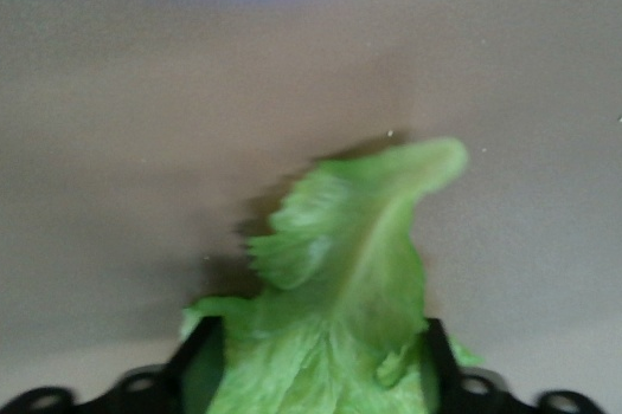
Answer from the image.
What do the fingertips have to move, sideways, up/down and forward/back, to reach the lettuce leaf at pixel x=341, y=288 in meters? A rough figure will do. 0.01 m to the right, 0.03 m up and 0.02 m back to reach the lettuce leaf at pixel x=341, y=288.
